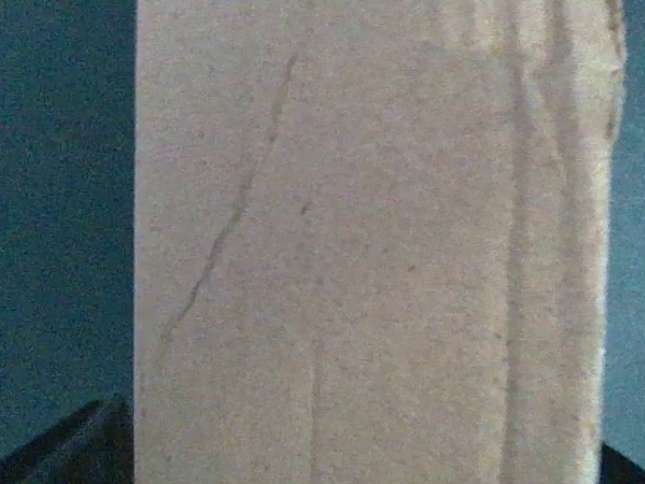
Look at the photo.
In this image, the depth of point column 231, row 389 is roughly 6.2 cm.
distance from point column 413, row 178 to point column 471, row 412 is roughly 2.3 cm
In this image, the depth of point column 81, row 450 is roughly 7.6 cm.
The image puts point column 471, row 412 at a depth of 5.5 cm.
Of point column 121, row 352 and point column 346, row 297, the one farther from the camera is point column 121, row 352.
